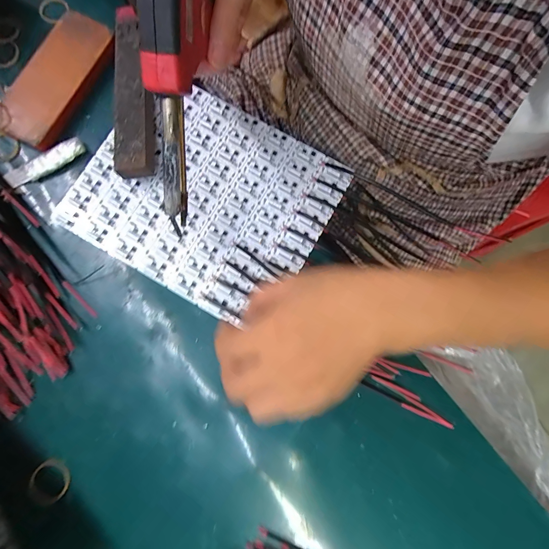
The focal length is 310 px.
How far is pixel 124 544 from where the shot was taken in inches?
10.70

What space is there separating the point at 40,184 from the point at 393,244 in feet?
1.283

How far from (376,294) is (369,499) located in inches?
8.18

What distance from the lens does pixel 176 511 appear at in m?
0.274

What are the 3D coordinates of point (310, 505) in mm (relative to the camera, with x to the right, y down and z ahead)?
(32, 205, 276)

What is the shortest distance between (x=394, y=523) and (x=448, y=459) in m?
0.075

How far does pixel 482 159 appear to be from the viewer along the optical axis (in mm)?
248

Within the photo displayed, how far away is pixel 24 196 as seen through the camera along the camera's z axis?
319 mm

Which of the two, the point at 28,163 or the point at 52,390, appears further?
the point at 28,163

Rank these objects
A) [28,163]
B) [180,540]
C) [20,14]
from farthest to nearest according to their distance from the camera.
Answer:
[20,14], [28,163], [180,540]

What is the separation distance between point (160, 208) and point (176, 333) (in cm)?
12.6

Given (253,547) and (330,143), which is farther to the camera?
(330,143)

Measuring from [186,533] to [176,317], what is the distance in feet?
0.613

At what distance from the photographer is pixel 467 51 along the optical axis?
183mm

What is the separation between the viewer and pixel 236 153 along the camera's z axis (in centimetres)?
32.5

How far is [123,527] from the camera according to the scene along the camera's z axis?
0.896 ft

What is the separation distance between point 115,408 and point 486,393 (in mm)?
464

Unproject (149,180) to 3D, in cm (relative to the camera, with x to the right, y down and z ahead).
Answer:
(-12.9, -9.7, 32.1)

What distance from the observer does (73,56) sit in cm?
31.7

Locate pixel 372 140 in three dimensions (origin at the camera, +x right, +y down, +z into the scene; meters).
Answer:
(0.105, -0.143, 0.333)

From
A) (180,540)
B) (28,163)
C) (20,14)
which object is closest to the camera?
(180,540)

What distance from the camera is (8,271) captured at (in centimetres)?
28.8

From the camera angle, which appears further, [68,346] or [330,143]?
[330,143]
